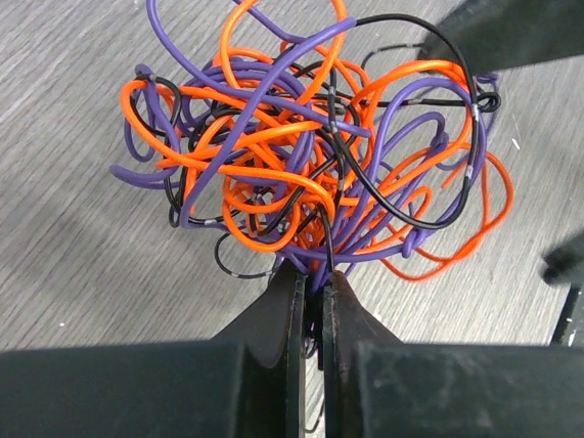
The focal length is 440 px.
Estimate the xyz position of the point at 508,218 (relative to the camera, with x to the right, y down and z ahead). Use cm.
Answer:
(14.3, 0.0, 28.0)

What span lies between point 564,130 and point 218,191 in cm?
26.4

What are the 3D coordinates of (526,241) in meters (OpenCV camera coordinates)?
(0.157, 0.015, 0.284)

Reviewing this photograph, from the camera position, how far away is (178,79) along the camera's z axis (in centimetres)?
20.6

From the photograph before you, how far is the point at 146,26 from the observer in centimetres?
20.3

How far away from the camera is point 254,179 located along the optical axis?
0.117m

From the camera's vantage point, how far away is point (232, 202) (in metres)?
0.128

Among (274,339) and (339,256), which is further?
(339,256)

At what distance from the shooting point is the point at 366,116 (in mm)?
124

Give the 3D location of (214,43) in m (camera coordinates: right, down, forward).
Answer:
(-0.037, -0.084, 0.214)

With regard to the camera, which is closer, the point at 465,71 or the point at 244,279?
the point at 465,71

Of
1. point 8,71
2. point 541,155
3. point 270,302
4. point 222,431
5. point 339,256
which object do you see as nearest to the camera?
point 222,431

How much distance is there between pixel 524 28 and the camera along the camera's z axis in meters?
0.118

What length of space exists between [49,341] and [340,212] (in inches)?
5.02

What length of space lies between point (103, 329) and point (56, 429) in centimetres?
16.5

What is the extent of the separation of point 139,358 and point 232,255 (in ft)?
0.567

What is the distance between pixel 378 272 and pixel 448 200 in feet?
0.219

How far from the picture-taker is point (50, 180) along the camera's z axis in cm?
18.1

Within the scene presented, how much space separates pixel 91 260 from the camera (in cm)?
18.4

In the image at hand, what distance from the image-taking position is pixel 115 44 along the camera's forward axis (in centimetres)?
19.7

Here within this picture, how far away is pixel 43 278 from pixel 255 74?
0.119 m

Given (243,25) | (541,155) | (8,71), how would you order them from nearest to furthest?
(8,71) < (243,25) < (541,155)

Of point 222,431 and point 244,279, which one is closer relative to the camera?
point 222,431
